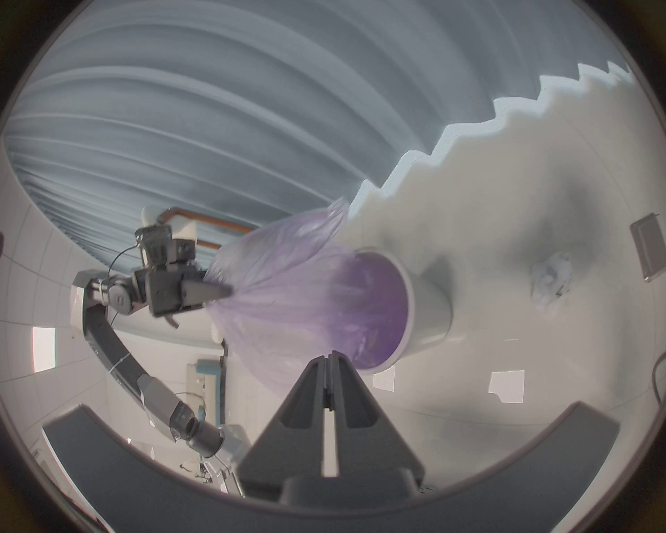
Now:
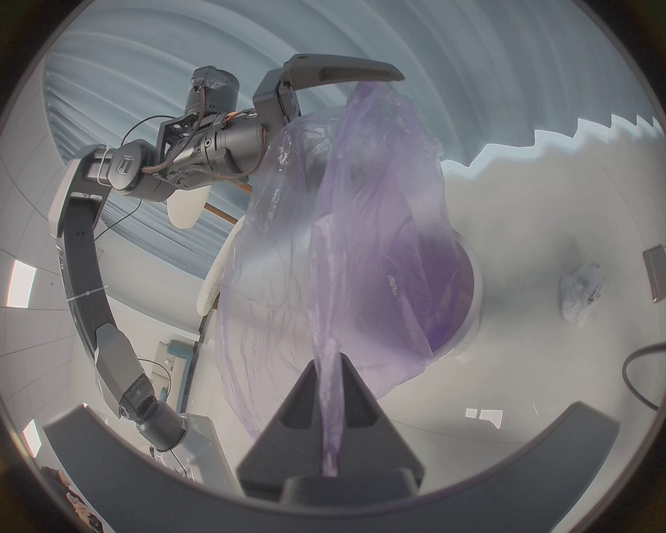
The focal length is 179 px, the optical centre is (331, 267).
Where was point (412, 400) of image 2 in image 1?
[402, 387]
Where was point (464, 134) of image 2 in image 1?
[419, 124]
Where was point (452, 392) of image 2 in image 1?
[433, 379]
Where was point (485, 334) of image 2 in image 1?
[457, 326]
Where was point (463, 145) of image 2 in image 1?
[419, 137]
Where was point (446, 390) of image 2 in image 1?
[428, 378]
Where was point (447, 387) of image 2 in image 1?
[428, 375]
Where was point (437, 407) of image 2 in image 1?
[422, 392]
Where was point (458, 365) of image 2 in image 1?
[435, 355]
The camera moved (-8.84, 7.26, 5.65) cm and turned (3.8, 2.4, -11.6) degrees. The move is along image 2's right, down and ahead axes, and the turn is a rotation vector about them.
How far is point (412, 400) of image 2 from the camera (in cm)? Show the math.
In image 1: (402, 387)
Lens distortion: too large to triangulate
Estimated depth ≈ 34.2 cm
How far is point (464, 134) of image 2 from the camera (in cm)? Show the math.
In image 1: (419, 124)
Lens distortion: too large to triangulate
Estimated depth ≈ 37.6 cm
